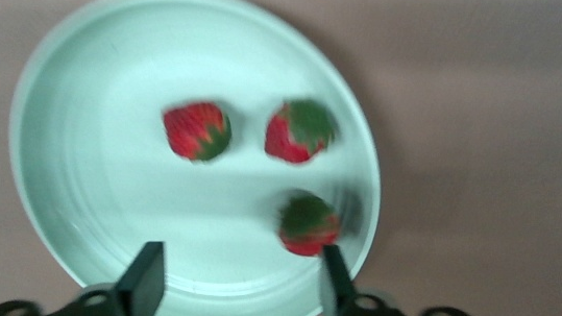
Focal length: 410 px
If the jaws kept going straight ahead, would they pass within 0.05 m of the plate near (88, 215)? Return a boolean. false
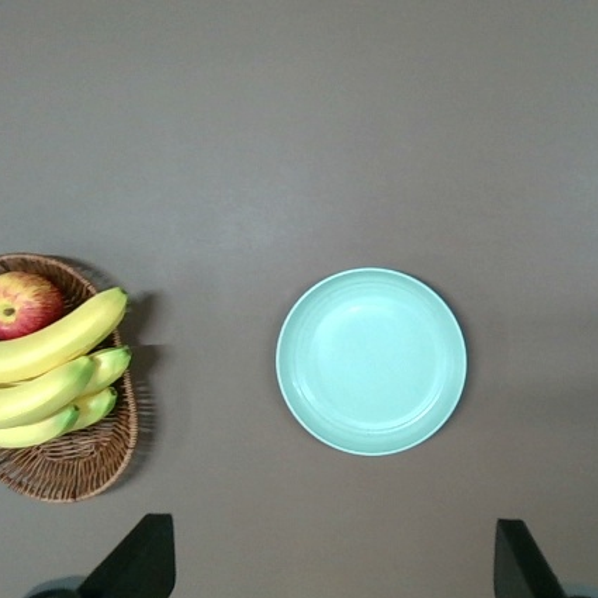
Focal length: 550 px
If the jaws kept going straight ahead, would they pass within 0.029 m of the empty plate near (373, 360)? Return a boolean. true
